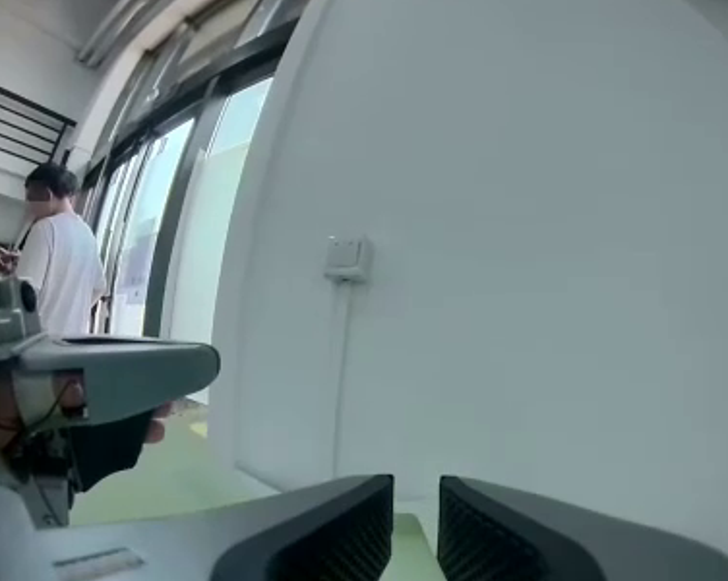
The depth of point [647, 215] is fifteen inches.
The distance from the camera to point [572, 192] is eighteen inches.
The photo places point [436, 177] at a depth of twenty-two inches.
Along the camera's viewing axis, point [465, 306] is nineteen inches out.
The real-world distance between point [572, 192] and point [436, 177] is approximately ten inches.
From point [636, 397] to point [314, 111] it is thirty-eight inches.
